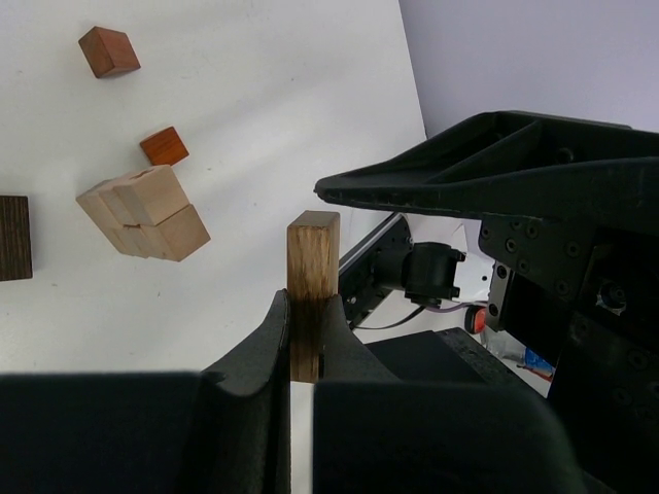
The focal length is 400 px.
the point at (227, 278) z distance from camera ... 0.446 metres
more distant of the point at (386, 64) / the point at (446, 145) ... The point at (386, 64)
the point at (443, 80) depth ... 0.698 metres
